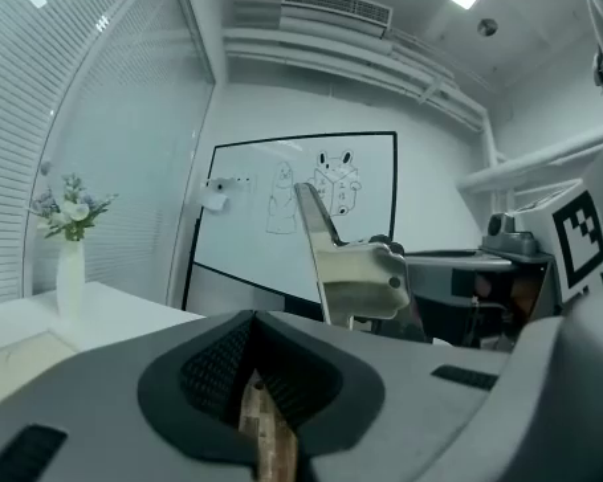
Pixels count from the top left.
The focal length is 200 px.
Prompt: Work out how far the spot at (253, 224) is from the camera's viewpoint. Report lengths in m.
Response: I'd estimate 1.123 metres.

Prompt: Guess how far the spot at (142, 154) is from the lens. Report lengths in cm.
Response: Maybe 68.8 centimetres.

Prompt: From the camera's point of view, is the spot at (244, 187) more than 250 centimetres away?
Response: No.

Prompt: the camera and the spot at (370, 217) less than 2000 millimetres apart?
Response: Yes.

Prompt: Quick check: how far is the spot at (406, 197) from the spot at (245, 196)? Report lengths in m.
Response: Around 1.494 metres, point to point.

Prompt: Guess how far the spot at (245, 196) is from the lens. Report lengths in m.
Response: Looks like 1.138 metres.

